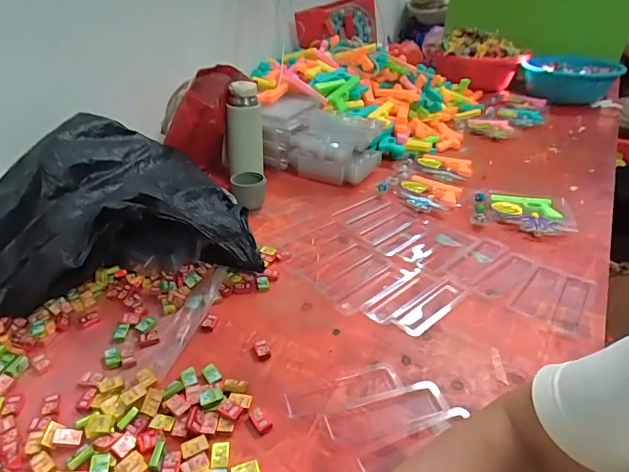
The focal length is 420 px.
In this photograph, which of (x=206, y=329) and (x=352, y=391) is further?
(x=206, y=329)

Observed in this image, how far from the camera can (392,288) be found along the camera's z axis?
63.3cm

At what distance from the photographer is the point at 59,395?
1.542ft

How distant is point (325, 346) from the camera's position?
541mm

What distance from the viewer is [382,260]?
0.687 meters

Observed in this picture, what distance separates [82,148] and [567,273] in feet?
2.589

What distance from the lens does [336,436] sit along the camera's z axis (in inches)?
17.28

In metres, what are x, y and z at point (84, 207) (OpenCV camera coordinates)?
(-0.337, -0.042, 0.601)

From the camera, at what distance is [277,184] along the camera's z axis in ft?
3.020

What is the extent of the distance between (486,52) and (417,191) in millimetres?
831

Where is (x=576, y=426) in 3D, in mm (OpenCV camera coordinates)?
(175, 128, 294)

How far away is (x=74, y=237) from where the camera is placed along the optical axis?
515 mm

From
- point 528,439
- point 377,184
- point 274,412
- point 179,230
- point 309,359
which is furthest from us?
point 377,184

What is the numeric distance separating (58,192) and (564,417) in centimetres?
66.9

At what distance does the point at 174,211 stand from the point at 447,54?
1.186 meters

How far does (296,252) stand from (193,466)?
36.6 centimetres

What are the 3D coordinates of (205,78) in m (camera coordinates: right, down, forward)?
(-0.216, -0.311, 0.825)

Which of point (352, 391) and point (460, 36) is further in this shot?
point (460, 36)

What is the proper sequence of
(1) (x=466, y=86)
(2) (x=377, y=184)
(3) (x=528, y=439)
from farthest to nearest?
(1) (x=466, y=86) > (2) (x=377, y=184) > (3) (x=528, y=439)

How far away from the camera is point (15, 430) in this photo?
43.2cm

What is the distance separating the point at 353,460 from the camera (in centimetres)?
41.8

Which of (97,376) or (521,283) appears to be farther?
(521,283)

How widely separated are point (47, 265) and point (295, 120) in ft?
1.925
